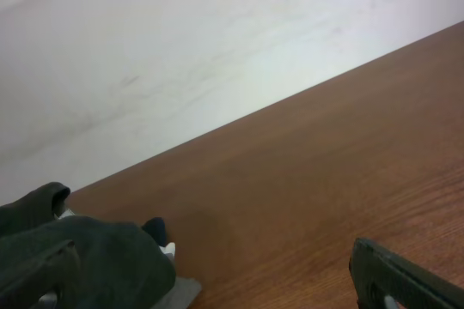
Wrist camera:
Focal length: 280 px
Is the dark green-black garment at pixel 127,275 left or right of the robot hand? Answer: left
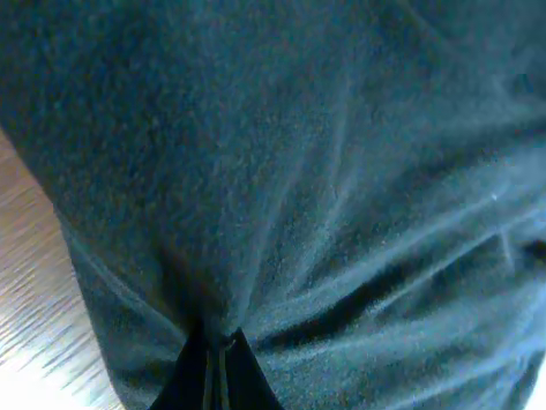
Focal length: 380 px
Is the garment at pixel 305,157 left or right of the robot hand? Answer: right
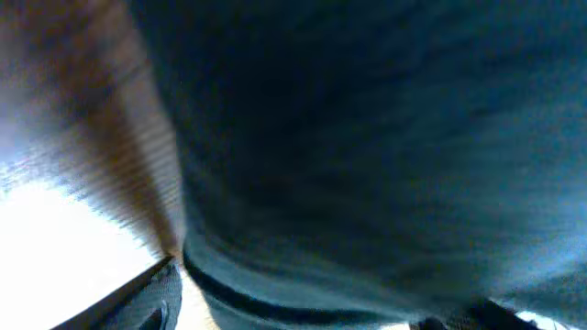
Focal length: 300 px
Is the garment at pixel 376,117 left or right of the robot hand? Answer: right
